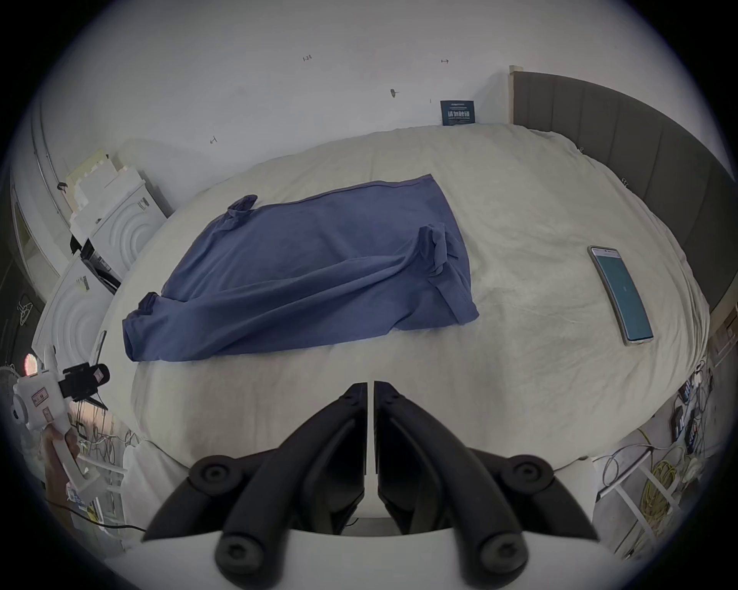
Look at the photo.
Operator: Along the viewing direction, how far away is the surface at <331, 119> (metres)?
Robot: 0.820 metres
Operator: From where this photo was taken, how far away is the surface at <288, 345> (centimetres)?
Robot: 23.4 centimetres
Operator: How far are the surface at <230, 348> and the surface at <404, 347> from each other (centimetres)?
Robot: 22.0 centimetres
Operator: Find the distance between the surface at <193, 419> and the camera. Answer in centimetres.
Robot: 19.3 centimetres
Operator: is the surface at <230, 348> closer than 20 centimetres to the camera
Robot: Nope
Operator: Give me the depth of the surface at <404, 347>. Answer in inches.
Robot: 8.2 inches
